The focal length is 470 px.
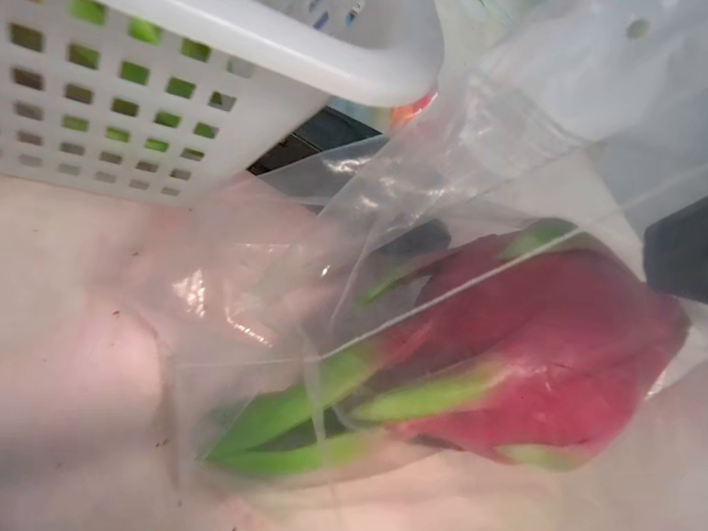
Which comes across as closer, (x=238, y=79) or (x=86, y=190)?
(x=238, y=79)

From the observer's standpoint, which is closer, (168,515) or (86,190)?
(168,515)

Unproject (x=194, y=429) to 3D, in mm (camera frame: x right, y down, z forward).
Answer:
(-55, 53, 154)

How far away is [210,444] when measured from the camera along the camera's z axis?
0.154m

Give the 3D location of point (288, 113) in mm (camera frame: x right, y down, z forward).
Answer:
(-19, -38, 131)

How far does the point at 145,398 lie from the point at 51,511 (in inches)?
1.54

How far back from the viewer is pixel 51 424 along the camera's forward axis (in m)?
0.132

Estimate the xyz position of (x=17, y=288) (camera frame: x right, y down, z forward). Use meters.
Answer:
(-0.108, 0.007, 0.144)

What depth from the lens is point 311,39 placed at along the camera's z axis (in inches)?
4.02

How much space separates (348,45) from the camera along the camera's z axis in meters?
0.109

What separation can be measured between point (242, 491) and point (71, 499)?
5.2 cm

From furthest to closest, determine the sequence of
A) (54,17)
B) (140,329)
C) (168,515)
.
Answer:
(140,329) → (168,515) → (54,17)

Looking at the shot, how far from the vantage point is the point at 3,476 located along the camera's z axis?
4.71 inches

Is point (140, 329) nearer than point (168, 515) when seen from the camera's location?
No

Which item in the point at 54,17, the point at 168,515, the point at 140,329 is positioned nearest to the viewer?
the point at 54,17

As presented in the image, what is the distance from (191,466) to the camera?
0.484 feet

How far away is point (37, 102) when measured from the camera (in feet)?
0.395

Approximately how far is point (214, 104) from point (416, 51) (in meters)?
0.054

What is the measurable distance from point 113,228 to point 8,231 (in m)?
0.032

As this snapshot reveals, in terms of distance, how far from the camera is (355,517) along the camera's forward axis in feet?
0.563

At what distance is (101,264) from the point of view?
0.530 feet

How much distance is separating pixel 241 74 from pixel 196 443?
4.28 inches

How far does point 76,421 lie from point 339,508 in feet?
0.316
